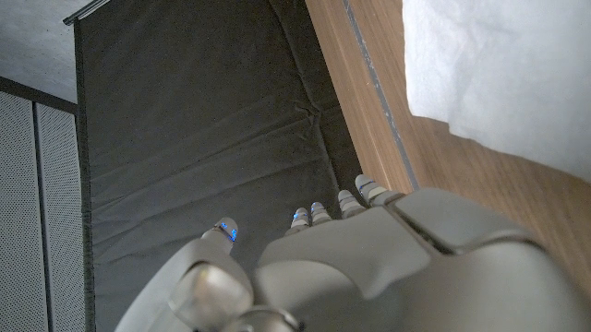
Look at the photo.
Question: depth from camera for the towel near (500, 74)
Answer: Around 10.0 centimeters.

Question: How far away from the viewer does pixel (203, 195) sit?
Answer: It's about 58.7 centimeters away.

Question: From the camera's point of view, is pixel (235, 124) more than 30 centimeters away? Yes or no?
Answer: yes

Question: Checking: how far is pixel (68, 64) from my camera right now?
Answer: 107.4 centimeters, roughly.

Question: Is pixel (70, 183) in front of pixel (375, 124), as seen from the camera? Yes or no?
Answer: no

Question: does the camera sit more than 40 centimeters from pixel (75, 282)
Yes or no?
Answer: yes

